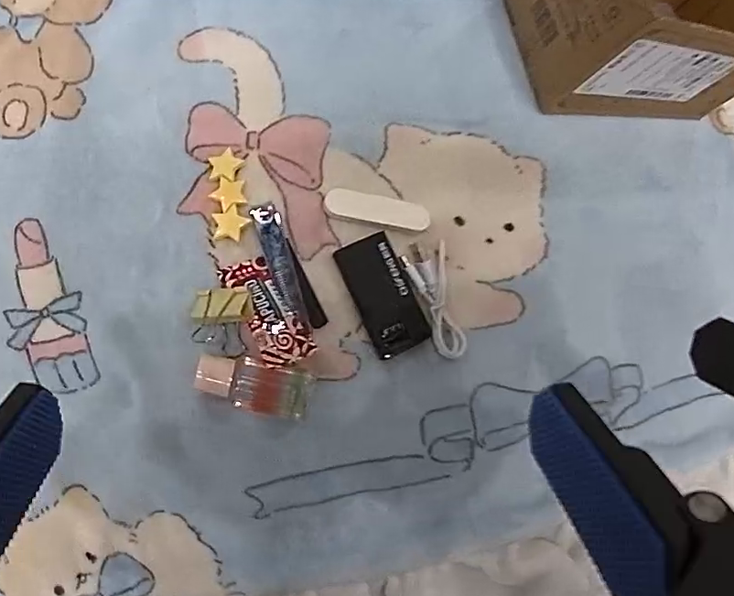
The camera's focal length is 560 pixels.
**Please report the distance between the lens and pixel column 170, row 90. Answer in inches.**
11.0 inches

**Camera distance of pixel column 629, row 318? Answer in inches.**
13.3 inches

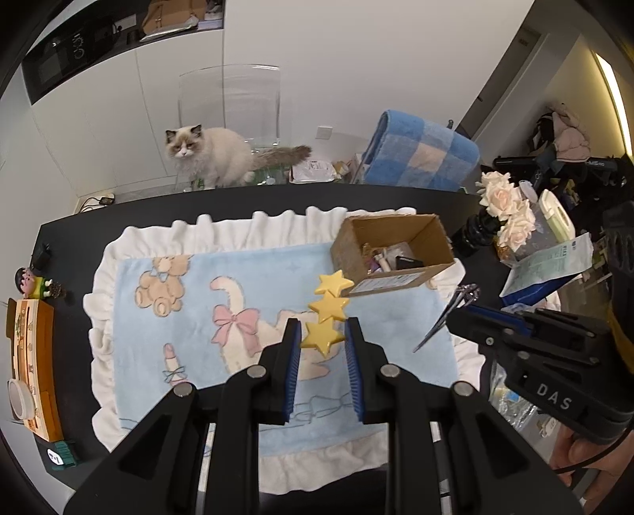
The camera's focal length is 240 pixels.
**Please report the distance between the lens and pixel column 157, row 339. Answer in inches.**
12.7 inches

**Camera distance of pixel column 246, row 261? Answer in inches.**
16.6 inches

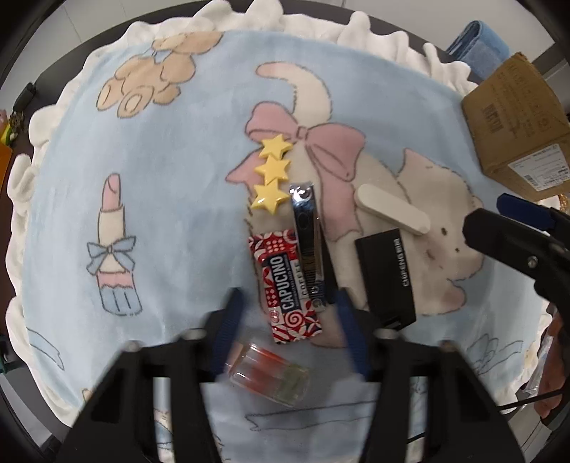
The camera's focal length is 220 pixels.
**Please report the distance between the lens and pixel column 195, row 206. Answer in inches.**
4.5 inches

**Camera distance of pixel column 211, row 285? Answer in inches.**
4.3 inches

